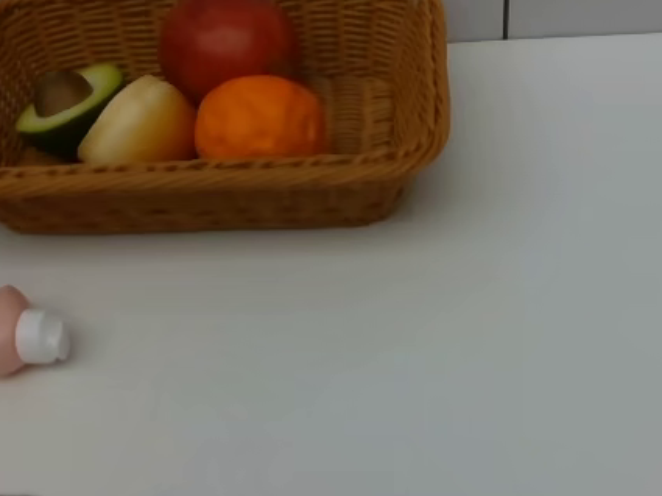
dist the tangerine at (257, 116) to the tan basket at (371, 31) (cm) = 14.8
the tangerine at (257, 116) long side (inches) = 2.7
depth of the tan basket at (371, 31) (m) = 0.612
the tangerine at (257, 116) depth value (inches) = 19.6
